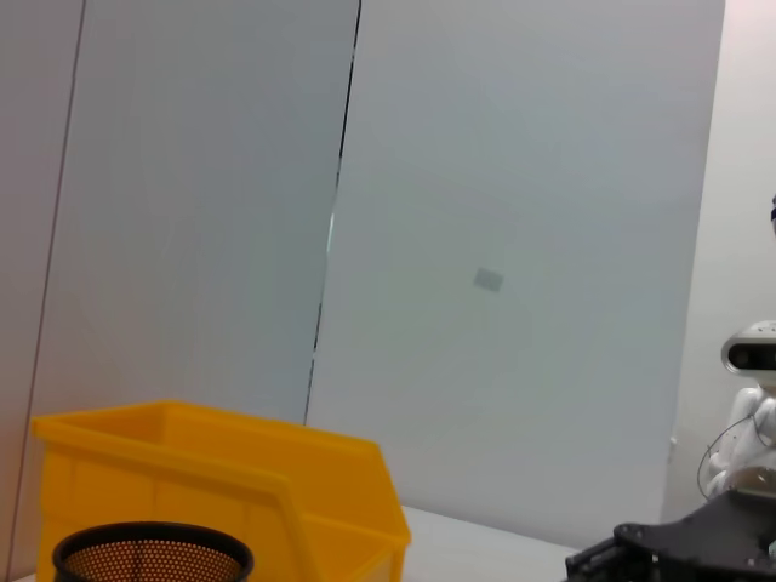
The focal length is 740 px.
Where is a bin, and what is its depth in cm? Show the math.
Pixel: (337, 520)
Endpoints: (41, 491), (394, 491)
Apparent size = 394 − 41 = 353 px
Physical size ≈ 23.0 cm
Depth = focal length × physical size ÷ apparent size = 740 × 23.0 ÷ 353 = 48.2 cm
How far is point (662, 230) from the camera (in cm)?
76.3
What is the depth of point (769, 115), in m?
2.18
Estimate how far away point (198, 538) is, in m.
0.36
